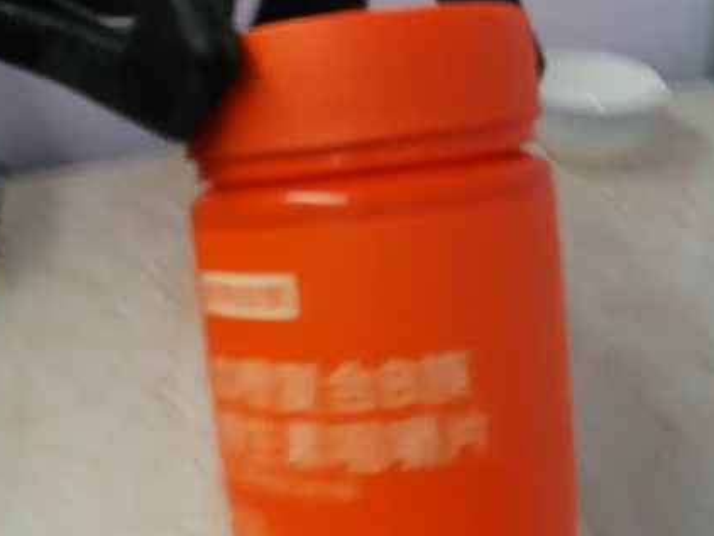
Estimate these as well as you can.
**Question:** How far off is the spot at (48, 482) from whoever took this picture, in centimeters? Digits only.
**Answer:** 39.9

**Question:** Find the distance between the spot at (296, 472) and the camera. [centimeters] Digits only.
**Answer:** 10.7

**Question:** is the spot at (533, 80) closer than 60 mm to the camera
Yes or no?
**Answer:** no

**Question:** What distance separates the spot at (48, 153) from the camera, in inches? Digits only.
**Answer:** 29.0

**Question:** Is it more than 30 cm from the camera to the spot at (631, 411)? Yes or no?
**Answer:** yes

